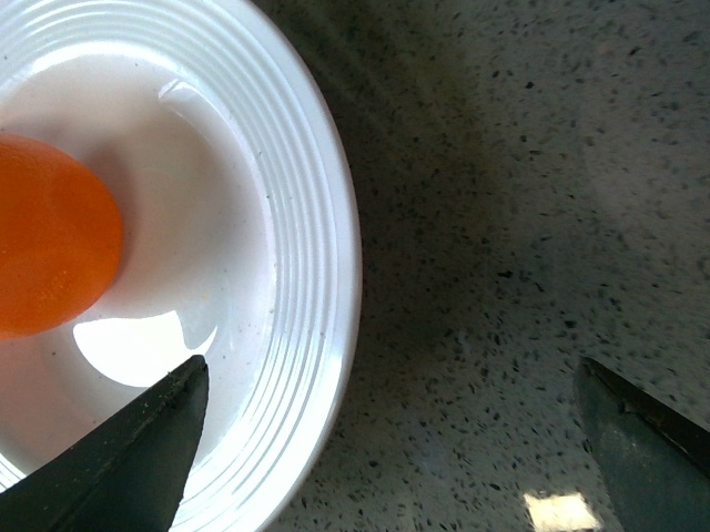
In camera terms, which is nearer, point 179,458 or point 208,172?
point 179,458

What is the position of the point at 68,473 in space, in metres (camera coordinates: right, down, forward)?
(-0.042, 0.030, 0.064)

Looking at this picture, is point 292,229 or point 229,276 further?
point 229,276

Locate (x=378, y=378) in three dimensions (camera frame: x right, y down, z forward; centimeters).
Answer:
(0.8, 3.7, 15.0)

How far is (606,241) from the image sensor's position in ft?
0.425

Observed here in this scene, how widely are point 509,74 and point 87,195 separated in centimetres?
14.9

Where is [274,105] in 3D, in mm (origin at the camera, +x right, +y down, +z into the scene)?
(-24, -48, 129)

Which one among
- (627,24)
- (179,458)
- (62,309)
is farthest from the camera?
(62,309)

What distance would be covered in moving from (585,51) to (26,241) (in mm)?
178

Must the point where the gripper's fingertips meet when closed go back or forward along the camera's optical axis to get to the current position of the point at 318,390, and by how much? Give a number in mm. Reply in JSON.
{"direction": "forward", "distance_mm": 21}

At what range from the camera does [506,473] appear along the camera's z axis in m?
0.139

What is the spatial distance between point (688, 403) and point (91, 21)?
228 mm

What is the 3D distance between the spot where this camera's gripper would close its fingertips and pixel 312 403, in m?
0.033

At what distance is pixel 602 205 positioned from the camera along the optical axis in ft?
0.426

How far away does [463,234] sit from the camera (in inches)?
5.58

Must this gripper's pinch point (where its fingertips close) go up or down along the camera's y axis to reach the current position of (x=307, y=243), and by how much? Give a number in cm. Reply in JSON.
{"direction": "up", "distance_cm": 3.0}

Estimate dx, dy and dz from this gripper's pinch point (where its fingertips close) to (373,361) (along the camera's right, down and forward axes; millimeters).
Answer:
(-2, 8, 50)

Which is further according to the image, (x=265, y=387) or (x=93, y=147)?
(x=93, y=147)

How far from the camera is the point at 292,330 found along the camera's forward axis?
128 mm

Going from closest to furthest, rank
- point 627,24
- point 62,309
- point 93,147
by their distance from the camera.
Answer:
point 627,24
point 62,309
point 93,147

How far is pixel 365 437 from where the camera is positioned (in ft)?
0.499

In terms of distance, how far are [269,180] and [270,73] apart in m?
0.030

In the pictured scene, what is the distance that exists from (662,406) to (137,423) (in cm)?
9.6

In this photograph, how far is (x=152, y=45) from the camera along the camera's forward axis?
148 mm

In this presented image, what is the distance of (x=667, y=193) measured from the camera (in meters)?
0.125

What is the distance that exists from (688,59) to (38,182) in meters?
0.197

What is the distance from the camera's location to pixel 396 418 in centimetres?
14.9
